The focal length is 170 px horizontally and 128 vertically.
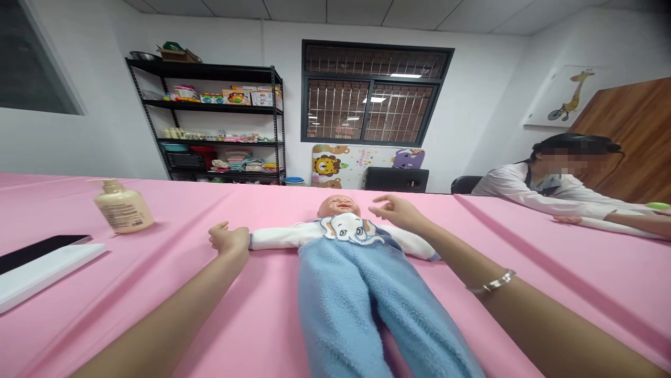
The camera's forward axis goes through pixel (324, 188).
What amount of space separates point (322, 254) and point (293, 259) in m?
0.114

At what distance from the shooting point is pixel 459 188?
128.6 cm

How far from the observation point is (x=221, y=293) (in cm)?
23.3

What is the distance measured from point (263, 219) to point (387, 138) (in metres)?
2.741

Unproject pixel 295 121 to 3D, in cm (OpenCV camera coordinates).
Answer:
(-36.7, -112.9, 212.3)

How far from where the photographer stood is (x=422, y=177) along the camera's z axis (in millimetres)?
2558

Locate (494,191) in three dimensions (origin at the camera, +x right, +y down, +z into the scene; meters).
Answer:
(1.011, 0.021, 0.998)

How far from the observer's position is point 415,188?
254.8 cm

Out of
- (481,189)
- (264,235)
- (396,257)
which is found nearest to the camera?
(396,257)

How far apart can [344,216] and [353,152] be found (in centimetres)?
216.8

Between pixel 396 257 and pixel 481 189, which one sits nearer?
pixel 396 257

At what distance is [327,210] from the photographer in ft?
1.382

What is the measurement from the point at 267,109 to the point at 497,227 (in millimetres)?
2130

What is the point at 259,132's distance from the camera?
2200 millimetres

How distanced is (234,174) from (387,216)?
2520 millimetres

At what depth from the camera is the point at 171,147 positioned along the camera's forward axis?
2.233 metres

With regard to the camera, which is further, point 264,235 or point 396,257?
point 264,235

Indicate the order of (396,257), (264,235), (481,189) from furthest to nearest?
(481,189) → (264,235) → (396,257)

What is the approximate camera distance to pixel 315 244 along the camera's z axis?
30.5cm

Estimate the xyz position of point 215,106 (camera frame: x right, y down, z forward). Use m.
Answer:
(-1.316, -1.317, 2.024)

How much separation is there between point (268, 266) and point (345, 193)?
50.7 cm

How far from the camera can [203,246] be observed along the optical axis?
14.90 inches
